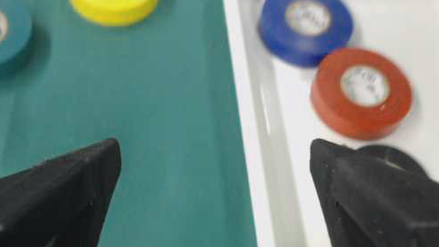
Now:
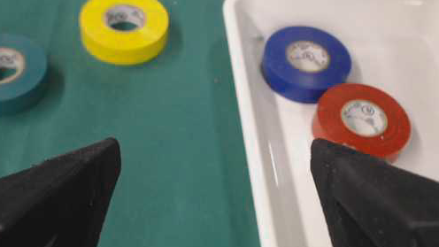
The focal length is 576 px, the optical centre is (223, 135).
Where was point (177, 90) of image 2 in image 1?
[170, 53]
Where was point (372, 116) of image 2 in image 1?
[373, 83]
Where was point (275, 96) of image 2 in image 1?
[273, 61]
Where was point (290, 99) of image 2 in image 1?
[289, 63]
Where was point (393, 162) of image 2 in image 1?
[393, 134]
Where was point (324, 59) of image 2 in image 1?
[324, 21]
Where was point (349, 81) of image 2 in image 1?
[350, 44]
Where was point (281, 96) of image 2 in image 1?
[279, 60]
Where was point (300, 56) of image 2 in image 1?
[300, 16]
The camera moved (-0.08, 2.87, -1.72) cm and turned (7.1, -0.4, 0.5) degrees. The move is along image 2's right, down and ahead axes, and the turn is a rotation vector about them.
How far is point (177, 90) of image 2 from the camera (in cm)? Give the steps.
In image 1: (170, 53)
Lens distortion: small
With the camera's turn undone = (170, 53) rotated by (-7.1, 0.4, -0.5) degrees = (174, 125)
Disparity in y = 125 - 90 = 35 px
Pixels from centre = 125 - 135 = -10 px
Depth = (focal length × move down - pixels from centre × move ahead) / disparity = (576 × 2.87 - (-10) × (-1.72)) / 35 = (1653.12 - 17.2) / 35 = 1635.92 / 35 = 46.7 cm
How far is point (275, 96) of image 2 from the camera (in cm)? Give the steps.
In image 1: (273, 61)
Lens distortion: small
With the camera's turn undone = (273, 61) rotated by (-7.1, 0.4, -0.5) degrees = (276, 132)
Disparity in y = 132 - 96 = 36 px
Pixels from centre = 132 - 135 = -3 px
Depth = (focal length × move down - pixels from centre × move ahead) / disparity = (576 × 2.87 - (-3) × (-1.72)) / 36 = (1653.12 - 5.16) / 36 = 1647.96 / 36 = 45.8 cm
